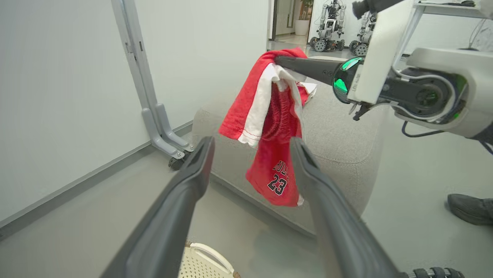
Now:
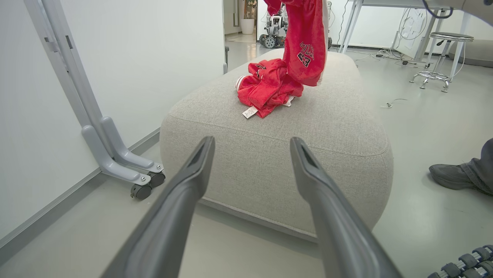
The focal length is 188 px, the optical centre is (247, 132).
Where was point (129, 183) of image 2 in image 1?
[169, 156]
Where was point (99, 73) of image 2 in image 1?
[159, 70]
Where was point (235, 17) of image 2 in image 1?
[290, 18]
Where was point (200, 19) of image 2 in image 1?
[246, 26]
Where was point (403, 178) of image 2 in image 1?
[415, 200]
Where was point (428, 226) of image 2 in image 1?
[422, 249]
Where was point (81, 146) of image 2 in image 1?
[139, 123]
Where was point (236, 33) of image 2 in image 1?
[289, 34]
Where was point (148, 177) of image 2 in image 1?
[183, 154]
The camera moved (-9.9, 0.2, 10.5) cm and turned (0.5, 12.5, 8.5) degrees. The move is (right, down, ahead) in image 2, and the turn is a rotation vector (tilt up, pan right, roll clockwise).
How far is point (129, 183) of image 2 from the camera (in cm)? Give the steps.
In image 1: (169, 156)
Lens distortion: small
Corrected for the turn = (169, 156) rotated by (-0.5, -12.5, -8.5) degrees = (121, 177)
Disparity in x = 121 - 129 = -8 px, too small to triangulate
Depth by eye: about 68.9 cm
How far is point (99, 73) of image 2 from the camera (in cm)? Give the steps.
In image 1: (159, 70)
Lens distortion: small
Corrected for the turn = (159, 70) rotated by (-0.5, -12.5, -8.5) degrees = (93, 82)
Disparity in y = 82 - 73 = 9 px, too small to triangulate
Depth by eye: about 59.7 cm
